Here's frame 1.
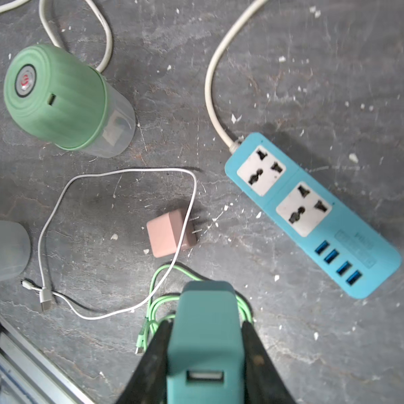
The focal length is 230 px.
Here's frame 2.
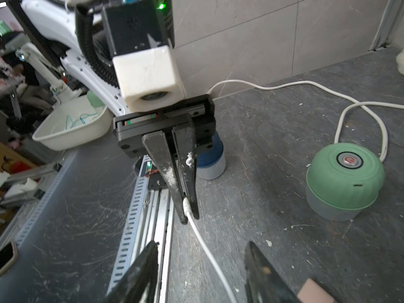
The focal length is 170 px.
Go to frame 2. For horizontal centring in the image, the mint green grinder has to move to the left.
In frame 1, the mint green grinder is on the left.
